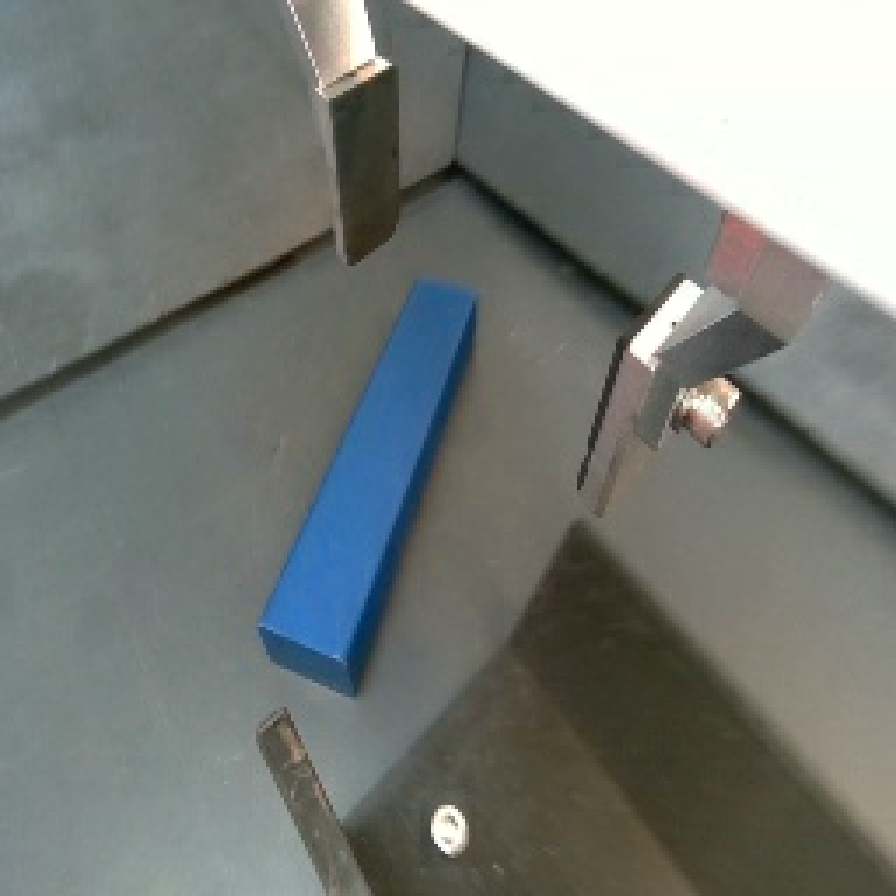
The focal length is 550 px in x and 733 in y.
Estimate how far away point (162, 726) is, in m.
0.180
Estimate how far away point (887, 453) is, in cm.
21.7
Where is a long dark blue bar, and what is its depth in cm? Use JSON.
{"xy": [323, 617], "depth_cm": 17.7}
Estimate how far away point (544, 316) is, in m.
0.287
